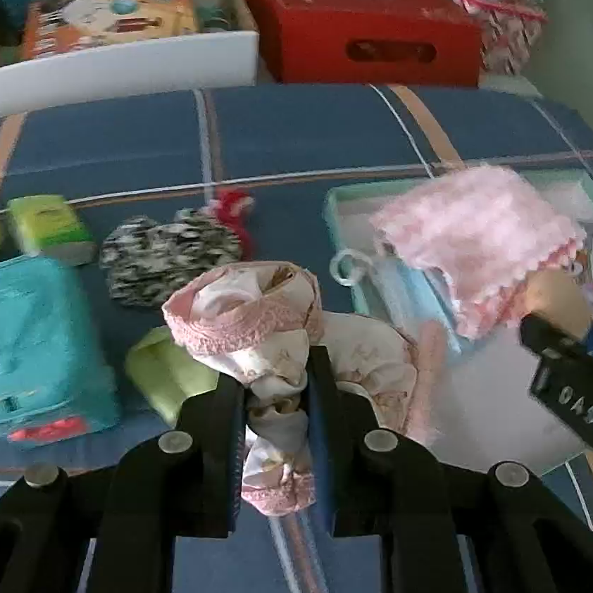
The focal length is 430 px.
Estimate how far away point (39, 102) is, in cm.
42.8
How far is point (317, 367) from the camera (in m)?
0.106
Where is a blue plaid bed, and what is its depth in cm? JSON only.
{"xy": [132, 132], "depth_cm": 38.0}
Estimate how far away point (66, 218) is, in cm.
28.6
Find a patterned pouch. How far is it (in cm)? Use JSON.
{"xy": [167, 251], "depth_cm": 25.0}
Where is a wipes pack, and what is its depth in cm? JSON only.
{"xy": [22, 343], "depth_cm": 16.8}
